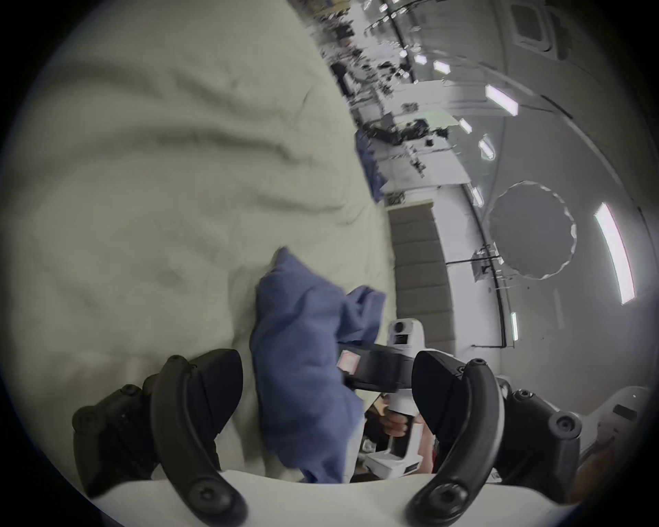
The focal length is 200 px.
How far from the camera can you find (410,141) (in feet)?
6.91

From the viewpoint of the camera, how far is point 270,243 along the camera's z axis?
148 mm

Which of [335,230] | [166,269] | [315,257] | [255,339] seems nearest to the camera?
[166,269]

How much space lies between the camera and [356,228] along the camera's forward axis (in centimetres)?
42.3

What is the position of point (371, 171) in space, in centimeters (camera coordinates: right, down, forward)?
(17.1, -37.9, 72.8)

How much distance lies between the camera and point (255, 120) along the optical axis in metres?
0.13

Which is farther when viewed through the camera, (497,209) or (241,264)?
(497,209)

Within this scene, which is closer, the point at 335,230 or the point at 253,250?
the point at 253,250

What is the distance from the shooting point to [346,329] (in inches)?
6.84

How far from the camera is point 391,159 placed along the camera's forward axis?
3.21 m

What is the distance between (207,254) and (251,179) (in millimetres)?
70

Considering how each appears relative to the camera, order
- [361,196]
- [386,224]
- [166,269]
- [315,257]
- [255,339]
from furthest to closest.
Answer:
1. [386,224]
2. [361,196]
3. [315,257]
4. [255,339]
5. [166,269]

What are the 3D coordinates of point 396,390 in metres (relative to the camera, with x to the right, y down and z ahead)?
(0.065, 0.122, 0.157)

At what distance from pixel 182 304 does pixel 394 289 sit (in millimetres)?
1115

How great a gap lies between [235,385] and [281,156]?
0.632 feet

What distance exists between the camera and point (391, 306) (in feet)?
2.92

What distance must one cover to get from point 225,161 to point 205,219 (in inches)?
1.80

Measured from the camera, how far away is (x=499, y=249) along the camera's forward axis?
119.5cm

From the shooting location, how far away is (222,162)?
105mm

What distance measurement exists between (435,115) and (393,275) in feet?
13.65

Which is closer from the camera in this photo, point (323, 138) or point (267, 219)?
point (267, 219)

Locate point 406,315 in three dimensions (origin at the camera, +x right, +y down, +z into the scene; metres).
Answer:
(0.455, 0.301, 1.067)

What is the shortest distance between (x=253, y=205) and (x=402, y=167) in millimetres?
3580
